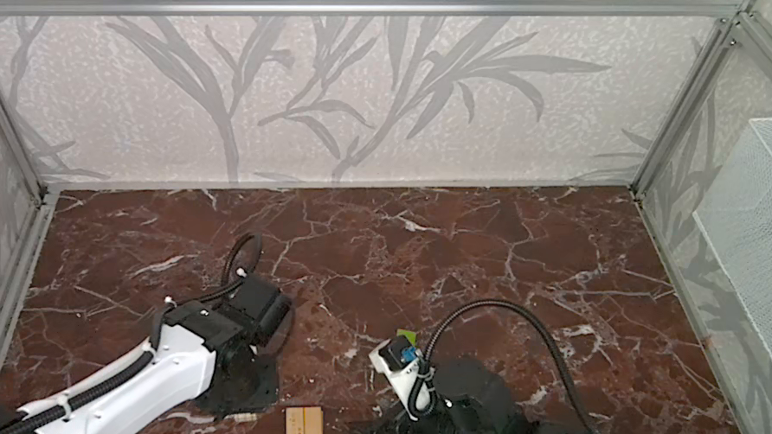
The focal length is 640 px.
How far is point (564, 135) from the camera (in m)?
1.205
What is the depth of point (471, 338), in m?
1.029
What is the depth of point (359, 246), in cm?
115.3
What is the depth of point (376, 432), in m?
0.733
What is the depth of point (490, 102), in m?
1.150
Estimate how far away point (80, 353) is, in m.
1.005
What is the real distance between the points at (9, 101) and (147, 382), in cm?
78.6
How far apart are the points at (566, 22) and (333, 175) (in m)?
0.491
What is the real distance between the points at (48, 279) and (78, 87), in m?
0.338
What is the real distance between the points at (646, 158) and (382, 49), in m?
0.574
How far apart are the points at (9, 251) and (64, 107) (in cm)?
29.4
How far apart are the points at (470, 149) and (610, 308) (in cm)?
38.6
